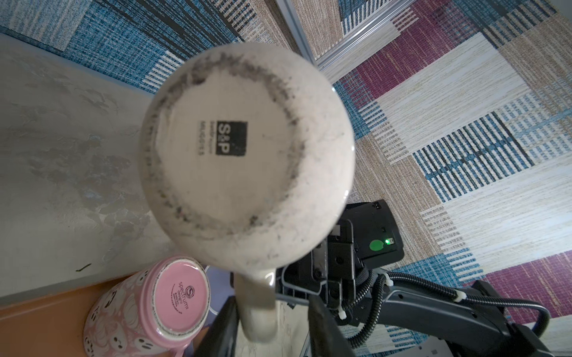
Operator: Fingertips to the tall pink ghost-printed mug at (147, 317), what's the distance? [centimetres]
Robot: 16.8
